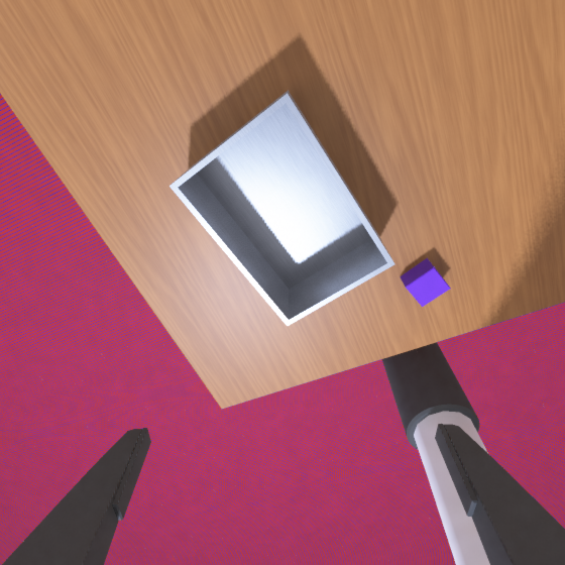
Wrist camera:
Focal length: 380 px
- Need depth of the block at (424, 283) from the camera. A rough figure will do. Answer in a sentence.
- I'd say 38 centimetres.
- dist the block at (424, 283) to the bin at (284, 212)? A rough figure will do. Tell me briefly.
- Roughly 15 centimetres in a straight line.
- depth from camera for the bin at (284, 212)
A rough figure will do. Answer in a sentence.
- It's roughly 37 centimetres from the lens.
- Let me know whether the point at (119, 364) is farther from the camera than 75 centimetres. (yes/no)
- yes
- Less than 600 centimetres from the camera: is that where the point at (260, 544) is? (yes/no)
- yes
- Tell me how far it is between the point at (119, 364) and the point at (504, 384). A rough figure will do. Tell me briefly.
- About 169 centimetres.
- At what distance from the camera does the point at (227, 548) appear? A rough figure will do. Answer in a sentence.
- Its depth is about 234 centimetres.
